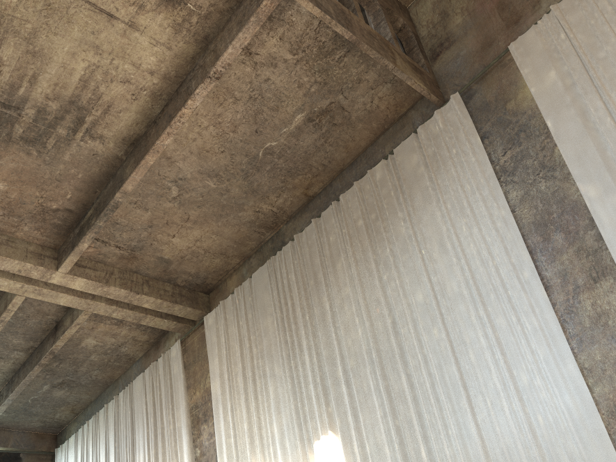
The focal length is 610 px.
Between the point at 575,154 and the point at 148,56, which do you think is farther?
the point at 148,56

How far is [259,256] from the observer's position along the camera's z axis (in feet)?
45.1

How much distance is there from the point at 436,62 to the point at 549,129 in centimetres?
314

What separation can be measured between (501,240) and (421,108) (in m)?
3.45

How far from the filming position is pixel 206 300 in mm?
14758

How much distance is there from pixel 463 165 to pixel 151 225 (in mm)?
6387

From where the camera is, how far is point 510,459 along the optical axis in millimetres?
7417

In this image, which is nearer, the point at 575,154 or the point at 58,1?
the point at 575,154

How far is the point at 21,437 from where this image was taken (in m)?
18.9

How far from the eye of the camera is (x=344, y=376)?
1020 cm

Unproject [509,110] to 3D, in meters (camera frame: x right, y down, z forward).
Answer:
(3.09, -1.83, 9.67)

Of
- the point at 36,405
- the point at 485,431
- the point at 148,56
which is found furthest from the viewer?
the point at 36,405

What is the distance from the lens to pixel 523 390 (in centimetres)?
770

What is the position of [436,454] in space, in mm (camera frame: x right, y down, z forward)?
(1841, 3193, 8381)

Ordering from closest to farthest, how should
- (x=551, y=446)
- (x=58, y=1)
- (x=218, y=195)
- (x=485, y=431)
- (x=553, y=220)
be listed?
(x=551, y=446)
(x=485, y=431)
(x=553, y=220)
(x=58, y=1)
(x=218, y=195)

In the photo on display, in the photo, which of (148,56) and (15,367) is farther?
(15,367)

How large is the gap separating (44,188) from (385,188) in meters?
6.18

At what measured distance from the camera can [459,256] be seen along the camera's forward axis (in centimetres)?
924

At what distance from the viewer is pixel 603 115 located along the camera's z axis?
8180 mm

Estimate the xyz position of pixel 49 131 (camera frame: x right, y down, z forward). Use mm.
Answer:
(-4238, -1604, 10570)

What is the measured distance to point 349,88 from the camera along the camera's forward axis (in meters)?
10.9

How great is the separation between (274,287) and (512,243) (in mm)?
5446

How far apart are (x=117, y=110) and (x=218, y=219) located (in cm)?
320
